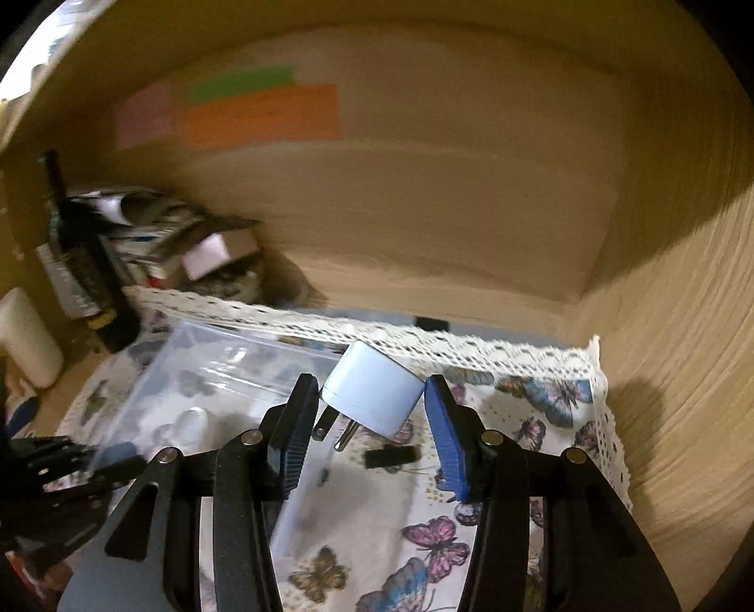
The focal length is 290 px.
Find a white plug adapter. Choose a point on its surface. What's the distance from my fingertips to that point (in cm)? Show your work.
Where the fingertips would meet: pixel (372, 393), depth ≈ 12.9 cm
White plug adapter: pixel (372, 393), depth ≈ 11.1 cm
Forward = object depth - fingertip depth = 11.1 - 12.9 = -1.8 cm
Right of the fingertips ≈ 0.0 cm
Down from the fingertips ≈ -0.5 cm
Total distance = sqrt(forward^2 + right^2 + down^2) = sqrt((-1.8)^2 + 0.0^2 + (-0.5)^2) = 1.9 cm
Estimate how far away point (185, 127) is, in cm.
26.2
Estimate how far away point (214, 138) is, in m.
0.271
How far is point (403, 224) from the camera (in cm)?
31.0
